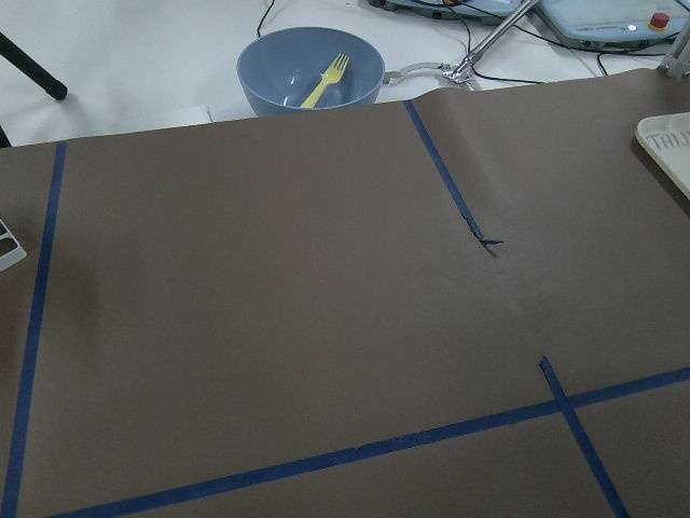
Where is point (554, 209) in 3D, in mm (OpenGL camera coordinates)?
(214, 53, -512)

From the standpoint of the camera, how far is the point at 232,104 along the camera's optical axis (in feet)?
2.487

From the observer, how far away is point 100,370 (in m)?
0.390

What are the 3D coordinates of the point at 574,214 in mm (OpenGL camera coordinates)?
(232, 48, -509)

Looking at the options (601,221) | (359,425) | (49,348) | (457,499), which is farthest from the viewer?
(601,221)

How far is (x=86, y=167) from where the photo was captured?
0.520 m

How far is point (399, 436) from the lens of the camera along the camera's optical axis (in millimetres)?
368

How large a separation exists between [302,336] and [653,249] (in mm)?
350

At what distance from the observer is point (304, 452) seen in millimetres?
359

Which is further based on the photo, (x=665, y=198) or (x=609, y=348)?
(x=665, y=198)

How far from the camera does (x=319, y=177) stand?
1.722 feet

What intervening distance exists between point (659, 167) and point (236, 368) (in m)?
0.502

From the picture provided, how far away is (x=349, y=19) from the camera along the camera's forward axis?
912mm

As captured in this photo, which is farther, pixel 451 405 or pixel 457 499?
pixel 451 405

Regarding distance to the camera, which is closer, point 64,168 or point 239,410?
point 239,410

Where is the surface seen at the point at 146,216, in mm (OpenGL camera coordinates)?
(-192, 44, -483)

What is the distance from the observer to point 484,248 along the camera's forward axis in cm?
47.7

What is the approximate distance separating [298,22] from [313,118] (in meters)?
0.416

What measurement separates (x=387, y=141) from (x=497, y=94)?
0.566 ft

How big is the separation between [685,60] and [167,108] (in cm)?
71.2

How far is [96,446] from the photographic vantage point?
356mm

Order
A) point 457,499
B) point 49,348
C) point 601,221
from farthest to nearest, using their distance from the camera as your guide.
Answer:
point 601,221 > point 49,348 > point 457,499

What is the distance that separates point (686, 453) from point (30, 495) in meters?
0.465
